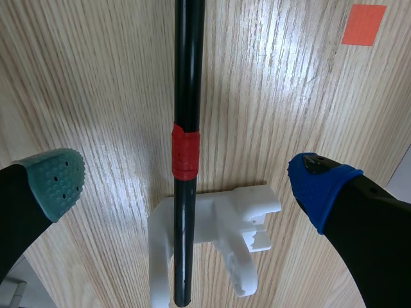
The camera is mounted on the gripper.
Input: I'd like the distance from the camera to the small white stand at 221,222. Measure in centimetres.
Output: approximately 15.5 cm
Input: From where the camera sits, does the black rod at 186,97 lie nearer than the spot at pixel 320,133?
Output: yes
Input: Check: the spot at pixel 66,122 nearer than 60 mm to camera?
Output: no
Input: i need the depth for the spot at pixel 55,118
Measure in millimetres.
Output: approximately 123 mm
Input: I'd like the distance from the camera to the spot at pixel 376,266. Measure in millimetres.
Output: approximately 68 mm
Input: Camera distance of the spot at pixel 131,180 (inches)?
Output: approximately 6.0 in
